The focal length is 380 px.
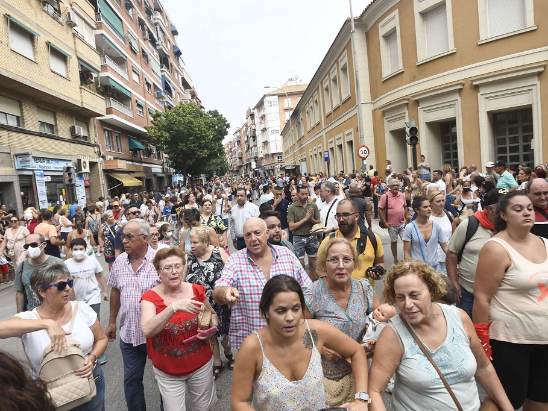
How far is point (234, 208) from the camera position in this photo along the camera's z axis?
8.15 metres

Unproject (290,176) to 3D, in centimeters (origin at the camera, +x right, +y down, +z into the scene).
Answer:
(112, -199, 2621)

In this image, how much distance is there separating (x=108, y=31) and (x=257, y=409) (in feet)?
98.6

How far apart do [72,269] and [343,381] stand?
12.1ft

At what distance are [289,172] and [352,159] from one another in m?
16.9

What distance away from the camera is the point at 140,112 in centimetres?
3298

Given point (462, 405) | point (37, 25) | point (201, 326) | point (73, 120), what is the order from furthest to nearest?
point (73, 120) → point (37, 25) → point (201, 326) → point (462, 405)

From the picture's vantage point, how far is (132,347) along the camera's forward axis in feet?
10.7

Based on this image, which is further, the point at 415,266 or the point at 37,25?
the point at 37,25

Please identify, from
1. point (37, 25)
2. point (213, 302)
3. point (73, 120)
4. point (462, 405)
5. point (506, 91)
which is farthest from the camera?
point (73, 120)

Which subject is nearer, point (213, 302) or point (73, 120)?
point (213, 302)

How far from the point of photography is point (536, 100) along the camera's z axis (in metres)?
13.4

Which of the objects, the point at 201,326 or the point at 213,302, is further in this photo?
the point at 213,302

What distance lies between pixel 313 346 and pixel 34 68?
63.6 ft

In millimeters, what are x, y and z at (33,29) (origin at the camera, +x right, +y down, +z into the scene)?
(-10857, -7956, 16749)

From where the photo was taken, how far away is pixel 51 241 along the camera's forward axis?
275 inches

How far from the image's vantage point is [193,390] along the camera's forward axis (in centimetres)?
300

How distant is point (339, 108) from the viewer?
26207 mm

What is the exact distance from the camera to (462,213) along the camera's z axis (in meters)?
5.84

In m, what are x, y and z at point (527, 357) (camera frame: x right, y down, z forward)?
(1.75, 1.06, 2.66)

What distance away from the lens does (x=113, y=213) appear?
11.9 meters

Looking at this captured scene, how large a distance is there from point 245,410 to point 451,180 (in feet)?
35.3

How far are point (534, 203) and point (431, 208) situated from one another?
110cm
